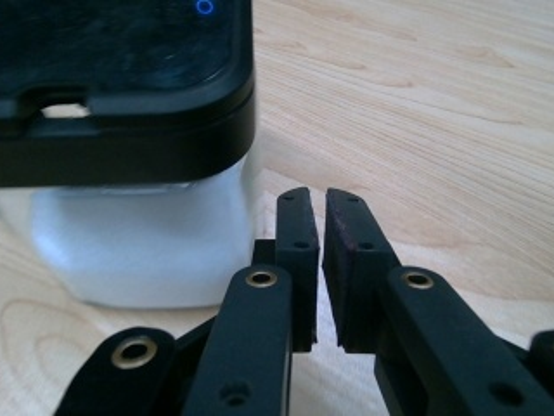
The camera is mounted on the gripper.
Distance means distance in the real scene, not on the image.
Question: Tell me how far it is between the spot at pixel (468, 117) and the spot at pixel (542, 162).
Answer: about 45 mm

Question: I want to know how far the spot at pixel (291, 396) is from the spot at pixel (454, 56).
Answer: about 239 mm

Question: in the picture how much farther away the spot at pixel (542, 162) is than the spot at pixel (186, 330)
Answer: about 59 mm

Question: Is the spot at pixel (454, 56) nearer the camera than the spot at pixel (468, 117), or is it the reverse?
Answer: the spot at pixel (468, 117)

